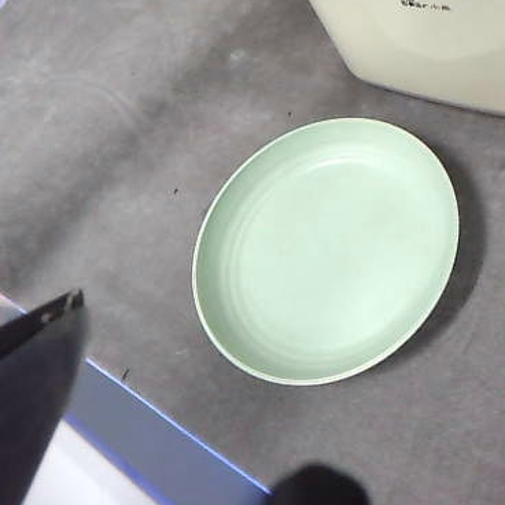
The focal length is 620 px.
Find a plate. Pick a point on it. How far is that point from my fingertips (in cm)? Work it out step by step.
Where the fingertips would meet: pixel (306, 306), depth ≈ 13.4 cm
Plate: pixel (328, 240), depth ≈ 44.4 cm
Ahead = object depth - fingertip depth = 44.4 - 13.4 = 31.0 cm
Right of the fingertips ≈ 1.5 cm
Down from the fingertips ≈ 1.3 cm
Straight-line distance = √(ahead² + right² + down²) = √(31.0² + 1.5² + 1.3²) = 31.1 cm
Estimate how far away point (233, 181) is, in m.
0.484
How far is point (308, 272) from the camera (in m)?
0.438
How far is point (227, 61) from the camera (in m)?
0.606
